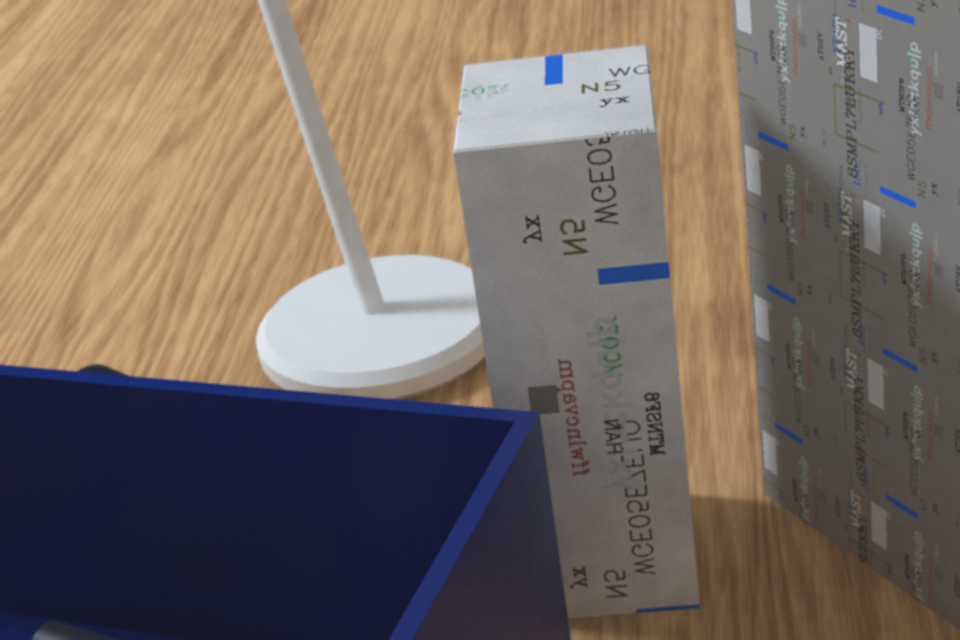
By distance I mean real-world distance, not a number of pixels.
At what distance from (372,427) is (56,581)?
0.577 ft

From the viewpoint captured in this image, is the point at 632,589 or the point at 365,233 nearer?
the point at 632,589

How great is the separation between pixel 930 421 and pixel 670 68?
0.543 m

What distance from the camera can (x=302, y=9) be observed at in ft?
4.206

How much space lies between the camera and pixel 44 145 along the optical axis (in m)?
1.123

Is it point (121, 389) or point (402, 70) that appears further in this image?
point (402, 70)

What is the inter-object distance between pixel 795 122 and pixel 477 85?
0.360ft

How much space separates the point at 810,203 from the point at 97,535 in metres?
0.291

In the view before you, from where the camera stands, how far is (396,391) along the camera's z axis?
0.793 m

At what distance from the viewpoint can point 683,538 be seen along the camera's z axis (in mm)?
631

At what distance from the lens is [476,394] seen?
0.796m

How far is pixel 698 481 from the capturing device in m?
0.716

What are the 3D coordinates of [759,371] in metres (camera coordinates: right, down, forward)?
(0.108, 0.020, 0.671)

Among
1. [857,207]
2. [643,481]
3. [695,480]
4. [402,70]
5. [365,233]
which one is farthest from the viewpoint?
[402,70]

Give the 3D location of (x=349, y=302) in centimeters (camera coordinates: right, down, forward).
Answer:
(-6.4, -0.9, 85.0)

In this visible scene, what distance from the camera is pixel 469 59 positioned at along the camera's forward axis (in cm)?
115.3

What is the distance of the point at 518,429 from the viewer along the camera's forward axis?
0.552 m
